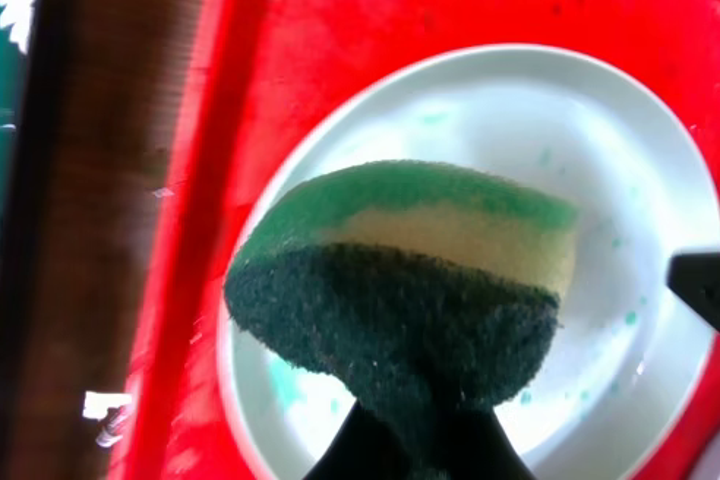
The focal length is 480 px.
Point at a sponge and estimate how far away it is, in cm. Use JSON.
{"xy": [403, 267], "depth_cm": 6.9}
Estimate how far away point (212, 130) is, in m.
0.136
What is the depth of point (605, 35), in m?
0.171
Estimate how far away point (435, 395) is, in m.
0.072
